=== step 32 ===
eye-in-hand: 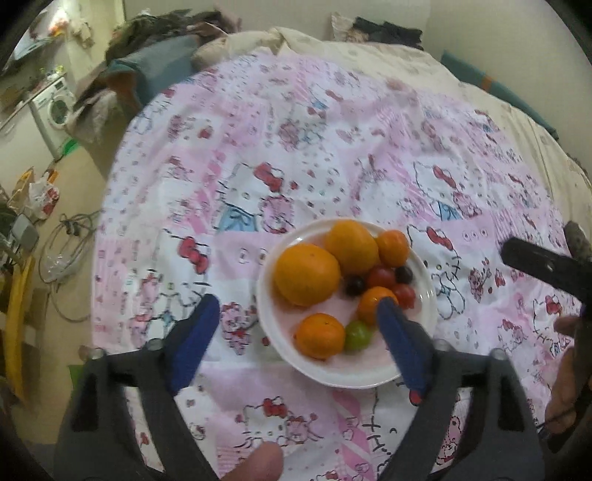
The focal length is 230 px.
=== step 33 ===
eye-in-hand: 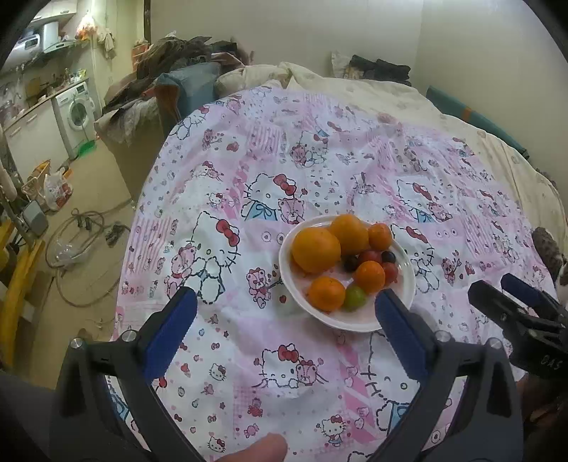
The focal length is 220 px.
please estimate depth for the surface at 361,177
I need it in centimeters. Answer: 42.5 cm
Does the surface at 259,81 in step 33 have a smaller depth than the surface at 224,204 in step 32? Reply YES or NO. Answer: NO
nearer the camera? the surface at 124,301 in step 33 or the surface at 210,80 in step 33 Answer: the surface at 124,301 in step 33
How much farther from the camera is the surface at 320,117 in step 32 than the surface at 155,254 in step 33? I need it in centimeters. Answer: 12.2 cm
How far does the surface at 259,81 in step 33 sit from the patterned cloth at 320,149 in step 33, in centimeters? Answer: 52.7 cm
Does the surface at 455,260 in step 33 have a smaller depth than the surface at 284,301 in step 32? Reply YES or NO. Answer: NO
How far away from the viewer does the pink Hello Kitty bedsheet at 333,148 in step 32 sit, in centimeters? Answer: 36.1 cm
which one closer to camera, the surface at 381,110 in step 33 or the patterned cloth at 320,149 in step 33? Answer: the patterned cloth at 320,149 in step 33
